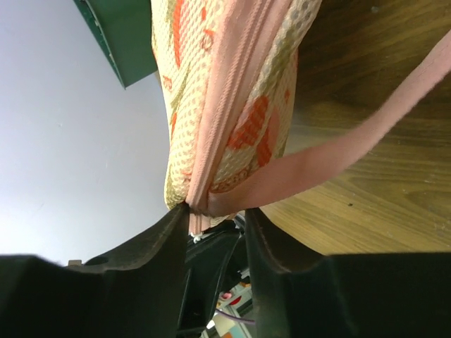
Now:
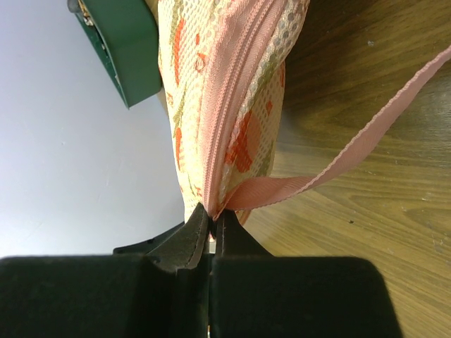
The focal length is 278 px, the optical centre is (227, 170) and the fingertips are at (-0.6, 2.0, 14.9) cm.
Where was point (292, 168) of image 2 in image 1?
[290, 149]
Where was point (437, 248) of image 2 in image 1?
[438, 233]
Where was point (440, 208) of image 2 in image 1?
[443, 191]
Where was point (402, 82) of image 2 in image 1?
[409, 54]
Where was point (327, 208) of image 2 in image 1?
[325, 190]
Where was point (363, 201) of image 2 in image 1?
[363, 183]
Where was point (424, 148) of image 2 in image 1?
[430, 126]
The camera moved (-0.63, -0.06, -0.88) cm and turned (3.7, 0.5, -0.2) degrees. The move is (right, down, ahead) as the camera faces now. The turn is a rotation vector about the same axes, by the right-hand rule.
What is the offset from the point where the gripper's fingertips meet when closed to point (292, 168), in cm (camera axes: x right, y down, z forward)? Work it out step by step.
Same point in image 1: (290, 149)
Lens distortion: small
Without the rotation = (290, 149) rotated by (-3.7, -0.5, 0.2) degrees = (287, 167)
Disparity in x = 287 - 292 = -5 px, too small to triangulate
Depth ≈ 27.3 cm
Right of the camera = (x - centre x) · depth / focal length = (292 - 227) · 27.3 / 278 = 6.4 cm
Down from the camera = (y - centre y) · depth / focal length = (168 - 170) · 27.3 / 278 = -0.2 cm
Offset = (right, down, depth) - fingertips = (6.4, -0.2, 27.3) - (-0.6, 2.0, 14.9) = (7.0, -2.2, 12.4) cm
Between the fingers? no
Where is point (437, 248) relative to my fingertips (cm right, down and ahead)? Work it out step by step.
Same point in image 1: (438, 233)
Lens distortion: small
Without the rotation = (438, 233) rotated by (-3.7, -0.5, 0.2) degrees = (437, 252)
Disparity in y = 252 - 248 = 4 px, too small to triangulate
Depth ≈ 16.5 cm
Right of the camera ≈ 12.7 cm
Down from the camera ≈ 4.7 cm
Offset = (right, down, depth) - fingertips = (12.7, 4.7, 16.5) - (-0.6, 2.0, 14.9) = (13.3, 2.7, 1.6) cm
Between the fingers? no
